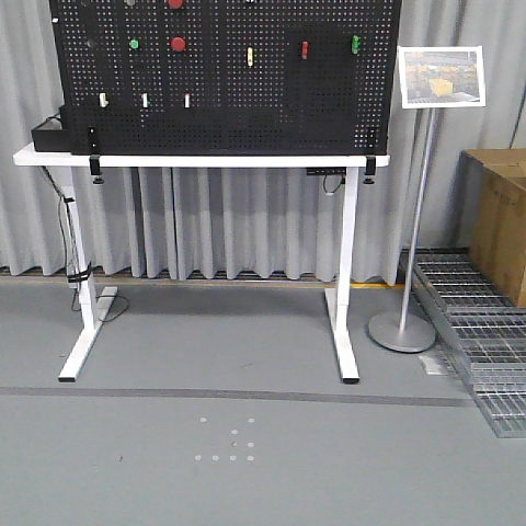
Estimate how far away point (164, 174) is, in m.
2.444
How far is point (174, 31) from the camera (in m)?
1.549
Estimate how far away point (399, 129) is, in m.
2.361
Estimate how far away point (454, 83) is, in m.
1.829
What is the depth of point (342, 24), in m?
1.545
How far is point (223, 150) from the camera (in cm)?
169.4
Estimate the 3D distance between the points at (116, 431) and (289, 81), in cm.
126.1
